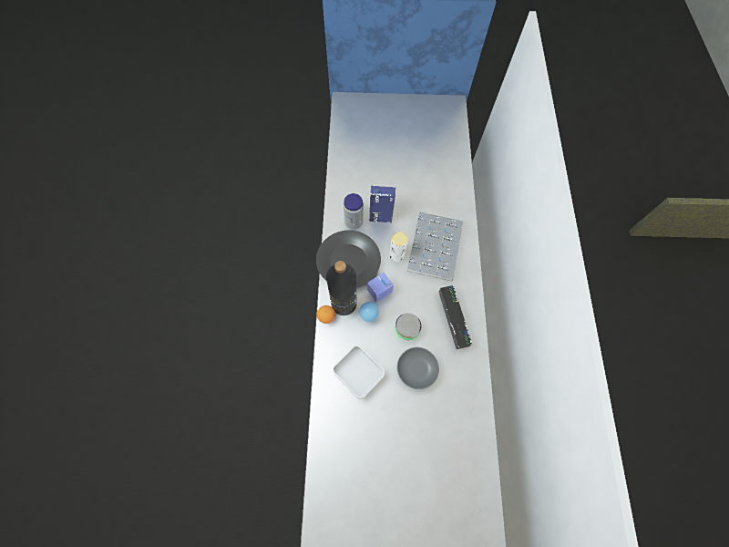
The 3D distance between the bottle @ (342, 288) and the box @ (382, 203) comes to thirty-nine centimetres.
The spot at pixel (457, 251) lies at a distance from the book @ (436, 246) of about eight centimetres.
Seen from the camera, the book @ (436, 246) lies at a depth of one hundred fifty-four centimetres.
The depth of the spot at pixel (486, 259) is one hundred ninety-eight centimetres.
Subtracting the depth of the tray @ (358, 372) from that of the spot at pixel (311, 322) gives eighty-three centimetres.
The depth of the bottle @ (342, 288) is one hundred twenty-four centimetres.
